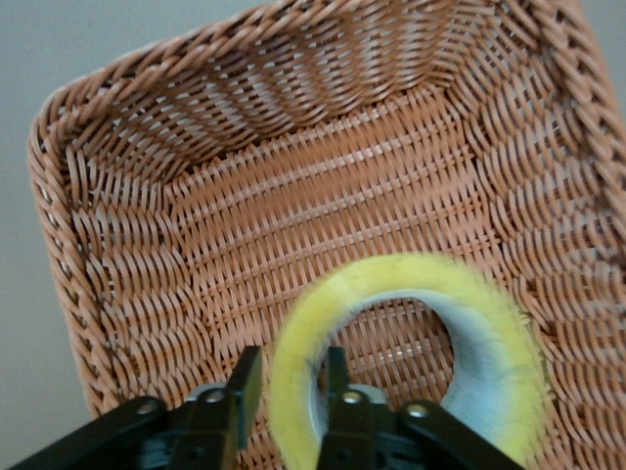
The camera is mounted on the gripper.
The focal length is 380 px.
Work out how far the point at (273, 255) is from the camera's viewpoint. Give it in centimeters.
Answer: 21.5
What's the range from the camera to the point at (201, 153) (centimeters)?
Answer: 21.6
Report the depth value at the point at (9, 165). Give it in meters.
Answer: 0.235
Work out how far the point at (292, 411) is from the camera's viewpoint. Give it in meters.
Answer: 0.156
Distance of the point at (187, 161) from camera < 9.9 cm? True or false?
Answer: False
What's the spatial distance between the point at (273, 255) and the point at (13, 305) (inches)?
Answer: 6.5
